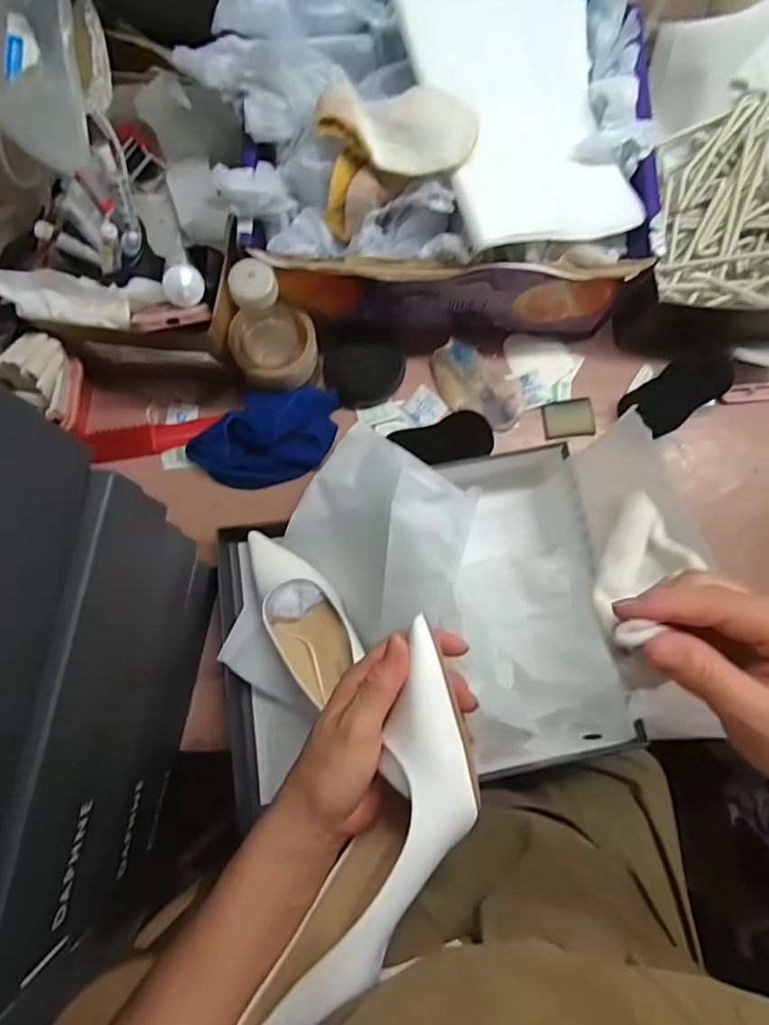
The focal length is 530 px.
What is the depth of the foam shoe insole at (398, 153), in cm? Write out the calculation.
Endpoints: (316, 127), (479, 127)
Physical size: about 14.8 cm
Apparent size = 479 - 316 = 163 px
Distance = focal length * physical size / apparent size = 530 * 14.8 / 163 = 48.1 cm
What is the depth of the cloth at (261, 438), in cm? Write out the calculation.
Endpoints: (185, 448), (337, 432)
Physical size: about 17.1 cm
Apparent size = sqrt((337 - 185)^2 + (448 - 432)^2) = 153 px
Distance = focal length * physical size / apparent size = 530 * 17.1 / 153 = 59.2 cm
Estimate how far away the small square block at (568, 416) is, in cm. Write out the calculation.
Endpoints: (542, 422), (594, 416)
Physical size: about 6.2 cm
Apparent size = sqrt((594 - 542)^2 + (422 - 416)^2) = 52 px
Distance = focal length * physical size / apparent size = 530 * 6.2 / 52 = 63.2 cm
